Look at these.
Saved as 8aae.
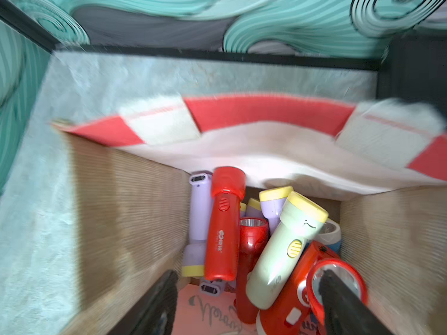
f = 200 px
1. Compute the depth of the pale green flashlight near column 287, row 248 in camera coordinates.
Roughly 20.5 cm
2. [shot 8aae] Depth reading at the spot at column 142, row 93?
Roughly 43.7 cm
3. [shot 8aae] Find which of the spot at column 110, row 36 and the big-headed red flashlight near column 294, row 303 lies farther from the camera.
The spot at column 110, row 36
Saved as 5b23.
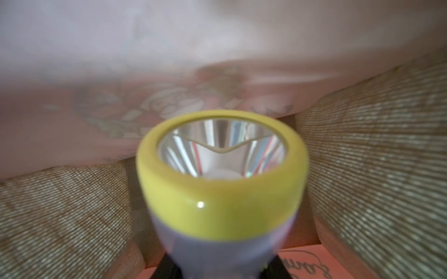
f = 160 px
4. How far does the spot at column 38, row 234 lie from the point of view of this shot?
Roughly 8.2 cm
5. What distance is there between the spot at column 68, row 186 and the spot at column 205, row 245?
Roughly 10.9 cm
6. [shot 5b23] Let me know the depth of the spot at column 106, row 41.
Roughly 4.8 cm
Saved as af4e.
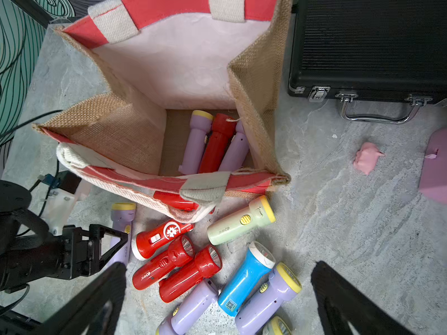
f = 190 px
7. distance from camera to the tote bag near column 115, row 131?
Roughly 24.1 cm
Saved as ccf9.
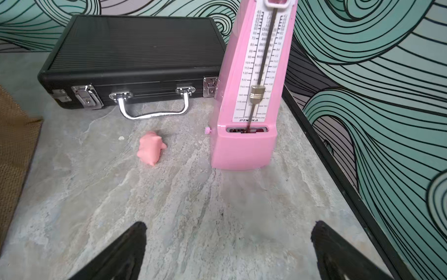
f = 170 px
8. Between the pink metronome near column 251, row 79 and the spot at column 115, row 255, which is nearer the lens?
The spot at column 115, row 255
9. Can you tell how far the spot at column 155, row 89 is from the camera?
Roughly 29.6 cm
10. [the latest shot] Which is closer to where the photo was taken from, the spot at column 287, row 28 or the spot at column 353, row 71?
The spot at column 287, row 28
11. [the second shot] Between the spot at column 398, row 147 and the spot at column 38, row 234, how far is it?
Roughly 17.2 cm
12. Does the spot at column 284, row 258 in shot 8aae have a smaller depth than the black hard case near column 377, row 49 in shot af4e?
Yes
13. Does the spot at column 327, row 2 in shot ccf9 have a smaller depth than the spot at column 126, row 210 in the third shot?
Yes
